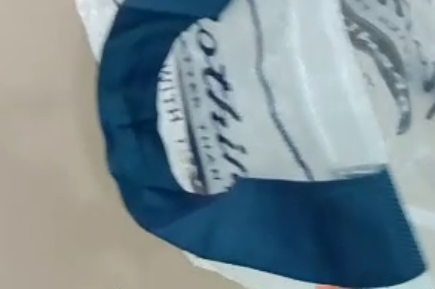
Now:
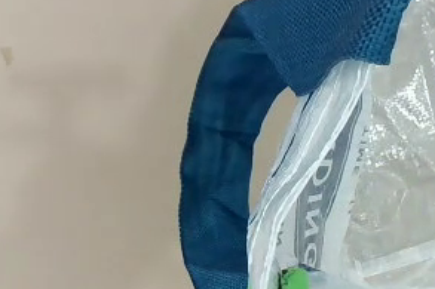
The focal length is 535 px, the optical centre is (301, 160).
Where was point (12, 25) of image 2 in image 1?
out of view
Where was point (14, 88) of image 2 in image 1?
out of view
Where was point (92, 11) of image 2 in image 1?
out of view
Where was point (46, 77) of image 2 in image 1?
out of view
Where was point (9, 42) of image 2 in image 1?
out of view
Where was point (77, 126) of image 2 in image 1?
out of view
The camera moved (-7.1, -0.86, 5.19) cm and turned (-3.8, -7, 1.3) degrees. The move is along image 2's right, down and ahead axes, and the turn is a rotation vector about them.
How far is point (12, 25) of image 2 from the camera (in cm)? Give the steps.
Same point in image 1: out of view, so can't triangulate
Depth by eye ≈ 32.5 cm
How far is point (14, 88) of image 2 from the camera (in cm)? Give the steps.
Same point in image 1: out of view, so can't triangulate
Depth by eye ≈ 33.0 cm
